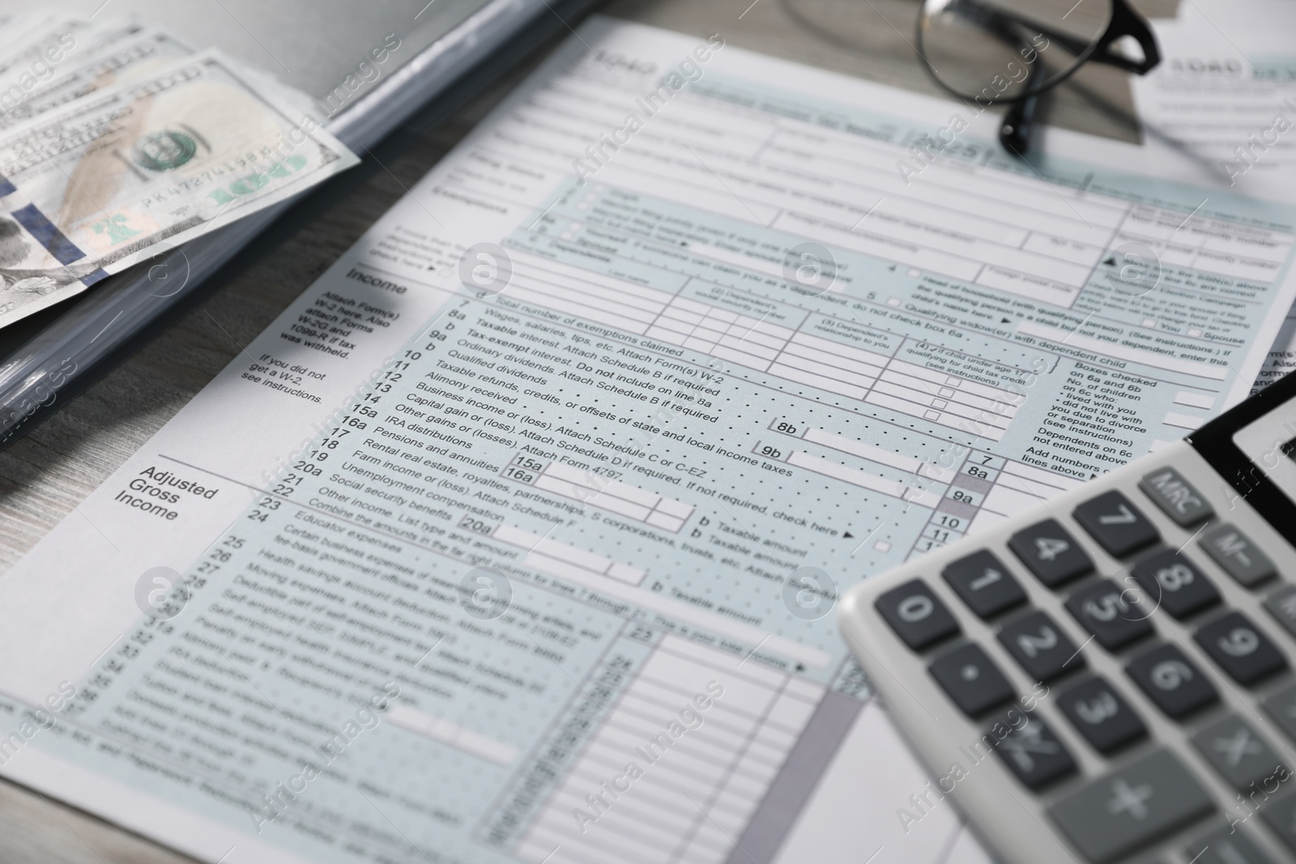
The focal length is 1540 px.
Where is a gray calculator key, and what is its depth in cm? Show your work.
Location: (1116, 524)
Opposite edges: (1080, 505), (1153, 543)
Apparent span = √((1153 - 1080)² + (543 - 505)²) = 82 px
Actual span ≈ 1.3 cm
Depth = focal length · actual span / apparent span = 1540 · 1.3 / 82 = 24.4 cm
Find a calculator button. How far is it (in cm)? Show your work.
Location: (1041, 647)
Opposite edges: (1004, 624), (1082, 667)
Apparent span = √((1082 - 1004)² + (667 - 624)²) = 89 px
Actual span ≈ 1.3 cm
Depth = focal length · actual span / apparent span = 1540 · 1.3 / 89 = 22.5 cm
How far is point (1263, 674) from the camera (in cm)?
22.4
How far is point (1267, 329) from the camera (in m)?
0.29
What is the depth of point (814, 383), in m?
0.28
